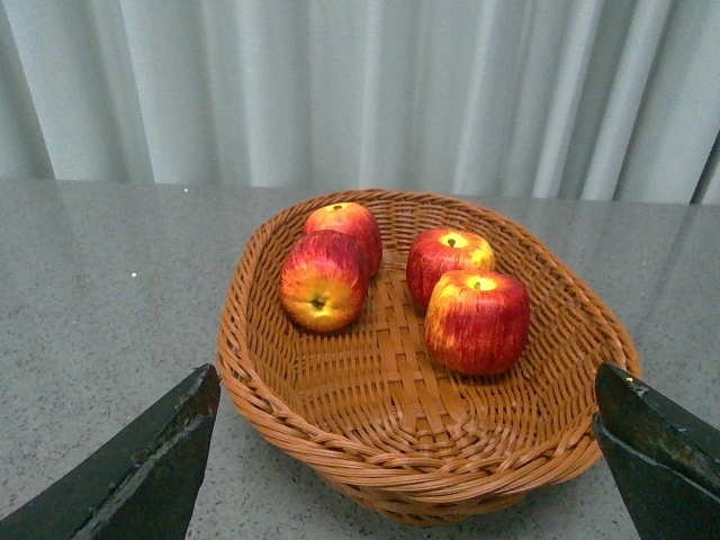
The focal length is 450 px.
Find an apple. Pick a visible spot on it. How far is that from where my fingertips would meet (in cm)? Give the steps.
Where the fingertips would meet: pixel (399, 371), depth ≈ 10.2 cm
Apple: pixel (478, 309), depth ≈ 27.1 cm
Forward = object depth - fingertip depth = 27.1 - 10.2 = 16.9 cm
Right of the fingertips ≈ 6.3 cm
Down from the fingertips ≈ -0.1 cm
Distance = √(forward² + right² + down²) = √(16.9² + 6.3² + (-0.1)²) = 18.0 cm
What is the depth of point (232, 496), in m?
0.24
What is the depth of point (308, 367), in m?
0.31
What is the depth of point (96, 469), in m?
0.07
